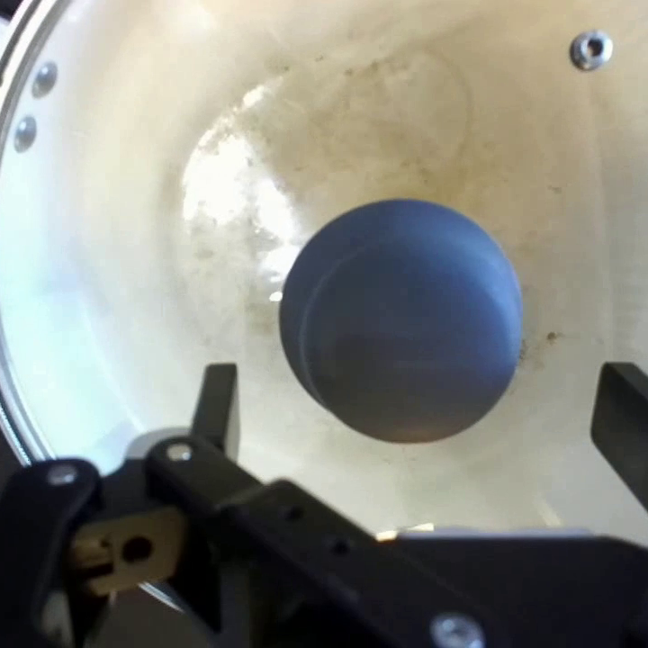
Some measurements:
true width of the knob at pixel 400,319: 2.5 in
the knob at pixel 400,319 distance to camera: 6.6 in
